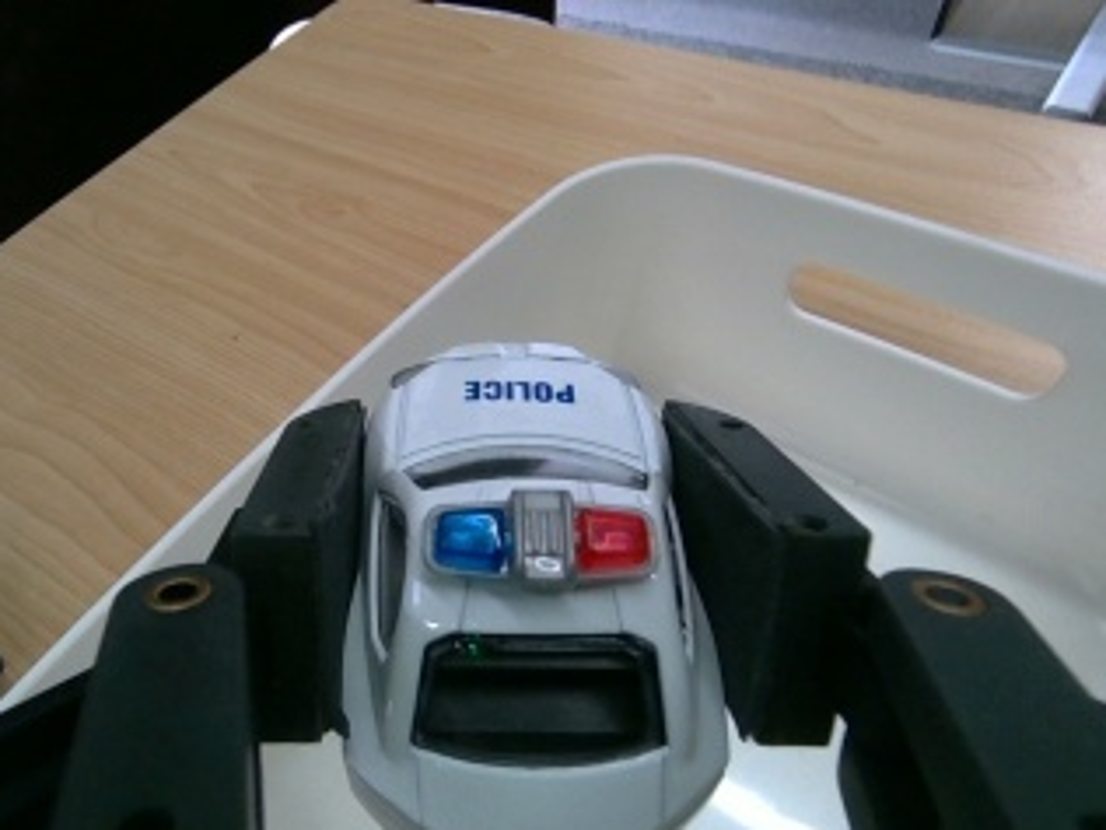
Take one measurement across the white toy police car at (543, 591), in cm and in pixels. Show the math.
True span ≈ 3.6 cm
Edge pixels: (358, 591), (691, 591)
Apparent span = 691 − 358 = 333 px
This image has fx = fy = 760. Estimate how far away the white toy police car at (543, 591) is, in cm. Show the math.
Depth = focal length × true span / apparent span = 760 × 3.6 / 333 = 8.2 cm
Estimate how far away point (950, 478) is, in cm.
22.8
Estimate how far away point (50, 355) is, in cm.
35.7
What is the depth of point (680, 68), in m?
0.42
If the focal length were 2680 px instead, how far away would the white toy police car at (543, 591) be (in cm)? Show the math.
Depth = focal length × true span / apparent span = 2680 × 3.6 / 333 = 29.0 cm
